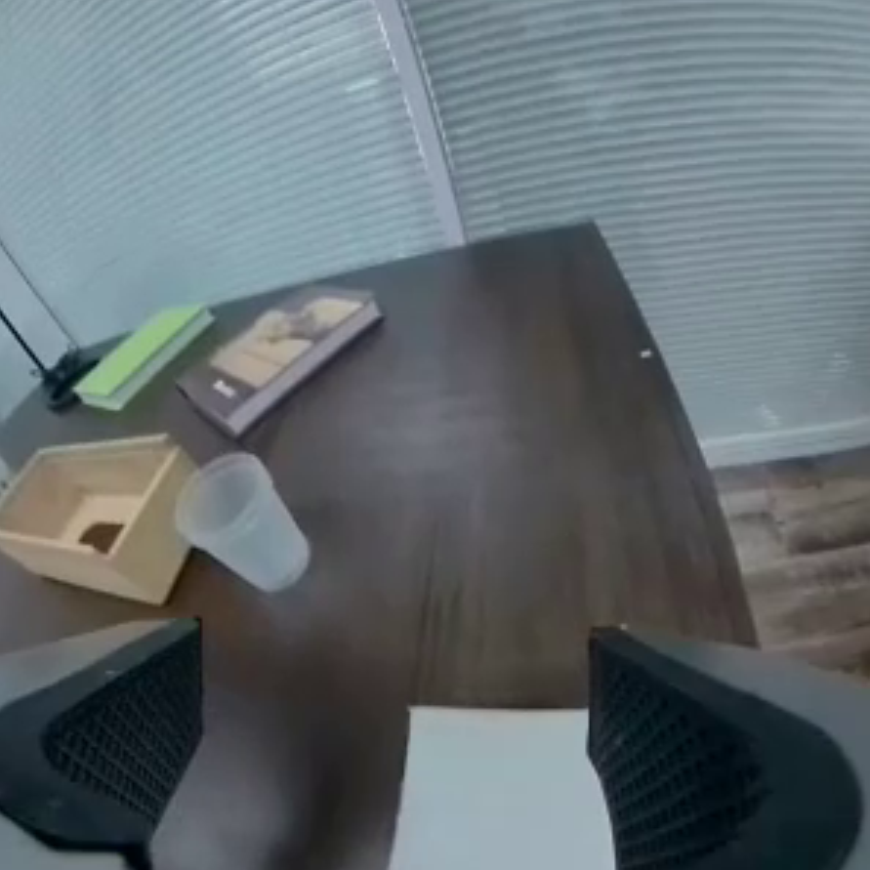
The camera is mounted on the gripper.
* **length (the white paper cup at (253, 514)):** 10.3 centimeters.
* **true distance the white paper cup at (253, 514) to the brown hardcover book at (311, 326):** 31.9 centimeters.
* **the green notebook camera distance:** 70.9 centimeters.
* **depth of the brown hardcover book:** 53.5 centimeters.
